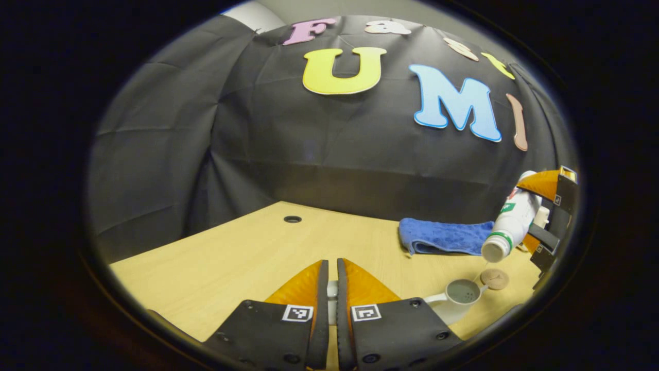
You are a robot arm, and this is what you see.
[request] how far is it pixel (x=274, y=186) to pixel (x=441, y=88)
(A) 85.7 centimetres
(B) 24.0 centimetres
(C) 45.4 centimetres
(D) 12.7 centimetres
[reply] (A) 85.7 centimetres
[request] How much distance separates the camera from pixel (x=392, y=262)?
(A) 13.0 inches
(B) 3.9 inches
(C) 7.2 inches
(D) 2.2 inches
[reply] (A) 13.0 inches
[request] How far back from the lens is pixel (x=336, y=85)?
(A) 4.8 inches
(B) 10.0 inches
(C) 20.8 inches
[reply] (C) 20.8 inches
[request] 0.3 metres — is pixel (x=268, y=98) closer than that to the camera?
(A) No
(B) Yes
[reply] (A) No
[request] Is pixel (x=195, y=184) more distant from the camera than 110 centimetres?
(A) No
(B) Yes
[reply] (A) No
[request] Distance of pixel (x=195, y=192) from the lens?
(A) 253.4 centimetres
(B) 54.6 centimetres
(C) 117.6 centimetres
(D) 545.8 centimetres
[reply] (B) 54.6 centimetres
